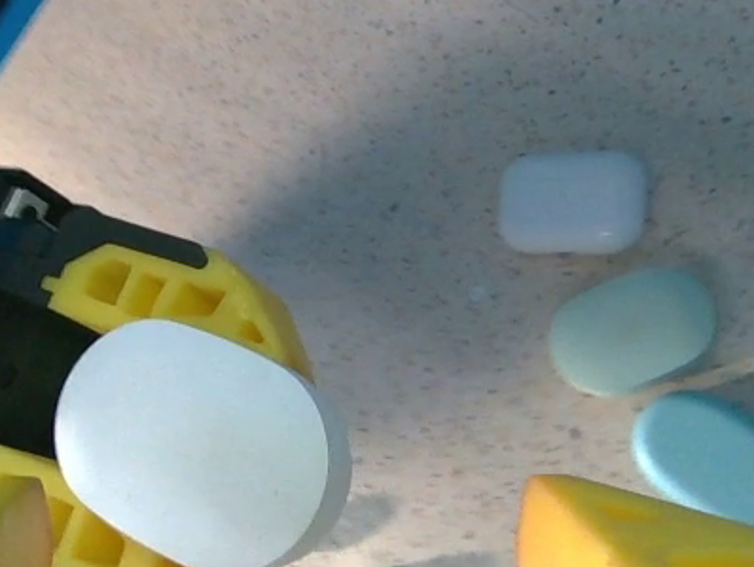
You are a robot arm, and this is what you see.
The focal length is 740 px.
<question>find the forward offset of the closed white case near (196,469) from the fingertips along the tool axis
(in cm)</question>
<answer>About 3 cm along the axis.</answer>
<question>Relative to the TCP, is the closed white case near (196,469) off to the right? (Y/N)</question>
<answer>N</answer>
